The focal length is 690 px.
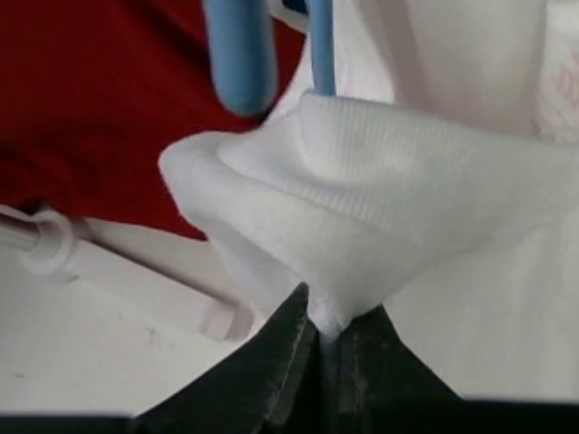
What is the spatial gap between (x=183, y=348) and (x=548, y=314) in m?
0.286

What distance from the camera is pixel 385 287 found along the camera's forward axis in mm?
117

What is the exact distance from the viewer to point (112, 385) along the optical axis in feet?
1.922

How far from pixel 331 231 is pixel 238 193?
0.023 m

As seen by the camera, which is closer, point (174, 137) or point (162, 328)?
point (174, 137)

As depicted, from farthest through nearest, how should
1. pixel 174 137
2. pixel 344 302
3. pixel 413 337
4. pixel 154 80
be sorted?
1. pixel 174 137
2. pixel 413 337
3. pixel 154 80
4. pixel 344 302

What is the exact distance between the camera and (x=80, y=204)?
0.580 metres

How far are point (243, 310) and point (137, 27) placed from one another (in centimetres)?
25.9

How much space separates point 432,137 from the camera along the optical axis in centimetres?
12.1

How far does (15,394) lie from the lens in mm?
621

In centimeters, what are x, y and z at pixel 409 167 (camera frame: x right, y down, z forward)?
(2.1, -0.9, 11.9)

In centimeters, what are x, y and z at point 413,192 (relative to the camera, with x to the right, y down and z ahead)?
(2.2, -0.4, 11.9)

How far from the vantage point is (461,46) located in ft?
0.616

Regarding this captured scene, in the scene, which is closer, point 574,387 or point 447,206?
point 447,206

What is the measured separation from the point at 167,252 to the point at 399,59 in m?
0.436

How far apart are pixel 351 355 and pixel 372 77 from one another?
0.277 ft

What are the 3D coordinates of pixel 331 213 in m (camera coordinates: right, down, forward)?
(0.007, -0.001, 0.115)

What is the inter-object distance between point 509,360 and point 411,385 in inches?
16.26

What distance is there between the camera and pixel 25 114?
0.506 metres

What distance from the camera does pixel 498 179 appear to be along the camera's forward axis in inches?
5.00

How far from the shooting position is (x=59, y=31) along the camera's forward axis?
0.376 metres

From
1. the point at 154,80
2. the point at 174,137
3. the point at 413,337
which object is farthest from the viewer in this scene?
the point at 174,137

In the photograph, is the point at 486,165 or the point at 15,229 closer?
the point at 486,165
